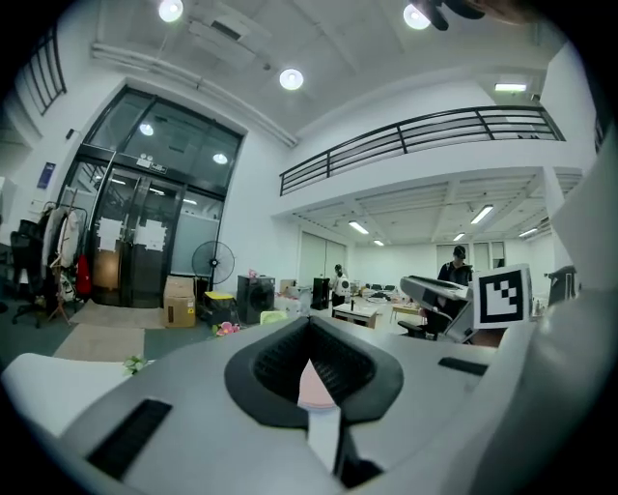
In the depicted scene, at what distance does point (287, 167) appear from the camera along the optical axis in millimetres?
4419

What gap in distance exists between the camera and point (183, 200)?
2.603 metres

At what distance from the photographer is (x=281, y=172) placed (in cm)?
440.2

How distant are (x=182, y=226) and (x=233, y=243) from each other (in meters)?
1.208

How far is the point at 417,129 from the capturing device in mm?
1917

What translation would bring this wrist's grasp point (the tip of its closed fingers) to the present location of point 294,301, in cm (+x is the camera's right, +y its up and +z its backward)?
(-35.3, -125.2, -320.7)

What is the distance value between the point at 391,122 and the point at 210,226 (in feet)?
15.501

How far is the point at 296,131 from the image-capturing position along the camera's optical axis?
407.2cm

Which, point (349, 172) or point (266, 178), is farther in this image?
point (266, 178)

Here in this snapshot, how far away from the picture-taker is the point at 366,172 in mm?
2375

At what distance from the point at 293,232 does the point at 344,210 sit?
1769mm

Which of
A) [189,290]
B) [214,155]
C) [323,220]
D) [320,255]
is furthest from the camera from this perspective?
[320,255]

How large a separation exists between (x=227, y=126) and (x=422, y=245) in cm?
939.1

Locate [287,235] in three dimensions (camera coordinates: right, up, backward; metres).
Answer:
(-0.669, 0.324, -4.529)

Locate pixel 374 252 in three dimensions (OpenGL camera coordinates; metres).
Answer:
(3.681, -0.396, -7.830)

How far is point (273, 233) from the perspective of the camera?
4122 mm

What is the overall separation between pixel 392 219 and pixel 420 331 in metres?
3.833

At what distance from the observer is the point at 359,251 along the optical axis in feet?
27.393

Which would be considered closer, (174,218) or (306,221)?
(174,218)

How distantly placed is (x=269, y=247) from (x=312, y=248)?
211.3cm

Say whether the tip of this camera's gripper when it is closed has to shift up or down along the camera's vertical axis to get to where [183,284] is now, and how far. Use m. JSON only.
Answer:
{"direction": "down", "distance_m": 0.680}

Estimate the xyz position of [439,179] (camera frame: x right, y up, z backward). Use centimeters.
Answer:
(198.6, 100.8, -166.7)

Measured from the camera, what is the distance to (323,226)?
5951 mm

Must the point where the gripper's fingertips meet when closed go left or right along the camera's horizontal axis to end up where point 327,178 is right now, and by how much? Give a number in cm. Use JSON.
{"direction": "right", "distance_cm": 39.8}

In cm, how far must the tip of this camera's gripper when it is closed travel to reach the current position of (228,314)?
282.6

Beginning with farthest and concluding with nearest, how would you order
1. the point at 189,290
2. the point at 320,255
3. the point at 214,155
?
the point at 320,255 → the point at 214,155 → the point at 189,290

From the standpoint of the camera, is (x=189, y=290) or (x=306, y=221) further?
(x=306, y=221)
